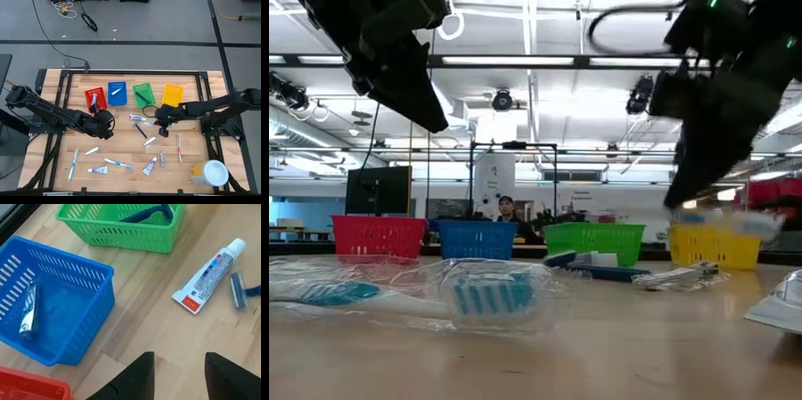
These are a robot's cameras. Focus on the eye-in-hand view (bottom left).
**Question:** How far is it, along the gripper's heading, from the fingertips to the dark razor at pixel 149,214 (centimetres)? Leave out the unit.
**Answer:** 27.2

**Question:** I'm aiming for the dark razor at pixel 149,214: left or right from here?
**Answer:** left

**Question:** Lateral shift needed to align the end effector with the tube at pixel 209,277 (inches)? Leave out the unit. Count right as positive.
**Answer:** +1.8

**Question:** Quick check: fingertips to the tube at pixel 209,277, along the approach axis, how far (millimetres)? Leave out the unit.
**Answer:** 184

